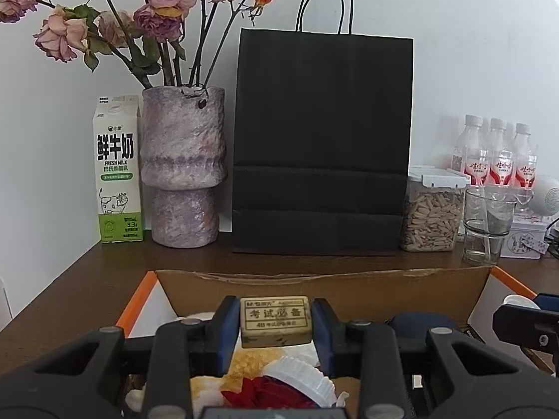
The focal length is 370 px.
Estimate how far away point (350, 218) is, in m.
0.53
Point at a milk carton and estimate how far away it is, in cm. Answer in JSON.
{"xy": [117, 179], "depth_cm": 53.5}
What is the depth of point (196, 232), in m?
0.55
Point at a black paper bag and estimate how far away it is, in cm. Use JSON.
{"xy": [322, 104], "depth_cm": 50.1}
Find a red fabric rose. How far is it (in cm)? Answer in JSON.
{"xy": [261, 392], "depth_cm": 17.1}
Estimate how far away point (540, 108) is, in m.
0.59
